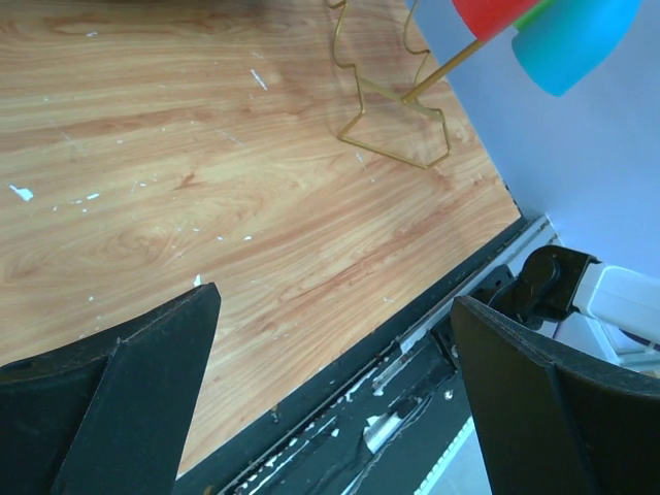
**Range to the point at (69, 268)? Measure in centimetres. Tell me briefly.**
About 27.8cm from the camera.

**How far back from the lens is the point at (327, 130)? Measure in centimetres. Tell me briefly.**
Roughly 47.1cm.

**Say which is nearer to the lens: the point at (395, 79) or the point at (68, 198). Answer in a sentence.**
Pretty sure it's the point at (68, 198).

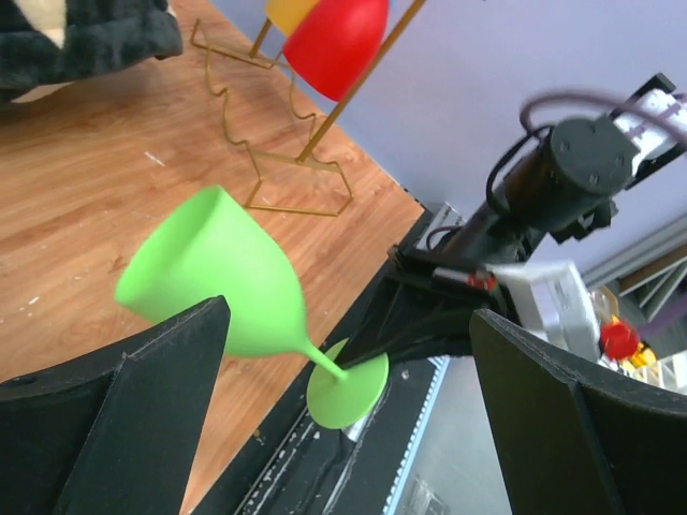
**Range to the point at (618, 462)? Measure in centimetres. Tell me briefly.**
About 6.7cm from the camera.

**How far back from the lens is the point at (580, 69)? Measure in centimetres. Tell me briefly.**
Roughly 65.5cm.

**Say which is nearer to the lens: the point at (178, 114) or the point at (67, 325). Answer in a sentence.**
Pretty sure it's the point at (67, 325).

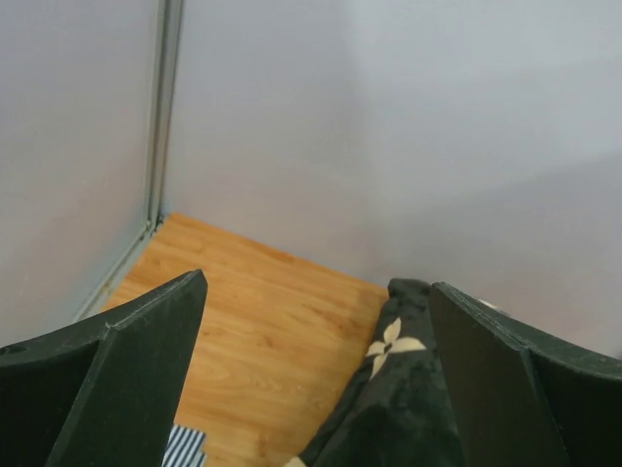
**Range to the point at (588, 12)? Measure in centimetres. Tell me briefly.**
About 53.7cm from the camera.

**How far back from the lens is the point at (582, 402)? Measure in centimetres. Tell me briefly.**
Roughly 6.2cm.

